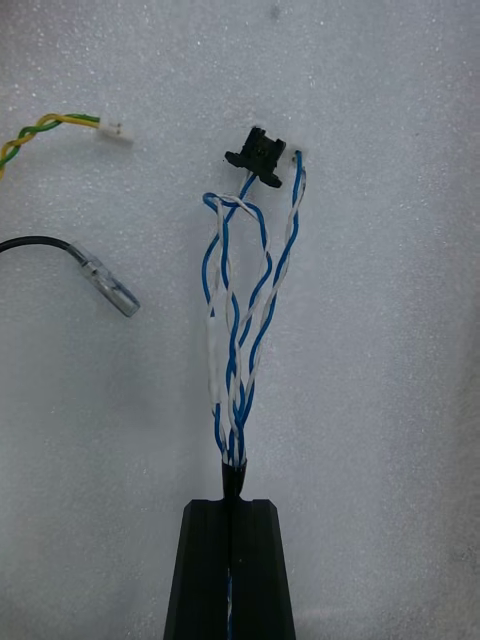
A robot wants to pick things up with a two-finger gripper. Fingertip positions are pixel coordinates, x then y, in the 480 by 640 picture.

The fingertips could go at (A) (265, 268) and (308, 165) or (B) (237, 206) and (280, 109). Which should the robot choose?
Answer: B

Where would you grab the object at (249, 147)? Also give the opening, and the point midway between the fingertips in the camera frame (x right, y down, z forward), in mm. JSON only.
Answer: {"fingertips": [[228, 217], [287, 96]], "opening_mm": 33, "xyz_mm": [6, -41, 100]}

